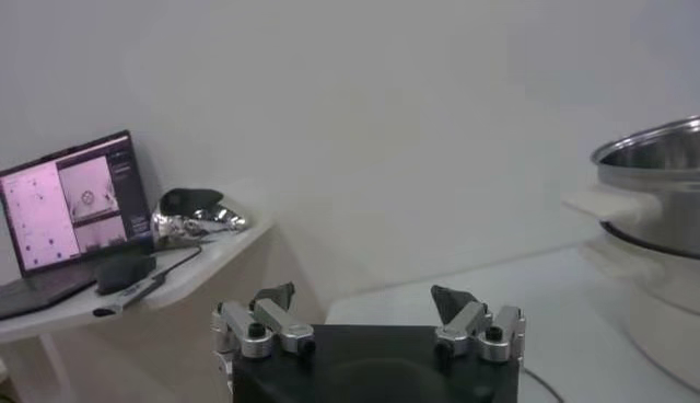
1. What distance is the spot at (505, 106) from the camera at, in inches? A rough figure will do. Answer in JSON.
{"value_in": 25}
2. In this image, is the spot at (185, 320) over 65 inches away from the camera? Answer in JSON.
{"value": false}
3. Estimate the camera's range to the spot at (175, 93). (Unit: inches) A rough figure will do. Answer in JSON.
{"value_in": 29}
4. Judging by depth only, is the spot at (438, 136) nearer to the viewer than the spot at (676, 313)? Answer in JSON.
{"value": false}
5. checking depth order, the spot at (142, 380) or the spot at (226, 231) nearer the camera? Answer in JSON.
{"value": "spot at (226, 231)"}
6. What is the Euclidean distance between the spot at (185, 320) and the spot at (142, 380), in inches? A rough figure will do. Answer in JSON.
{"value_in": 9}
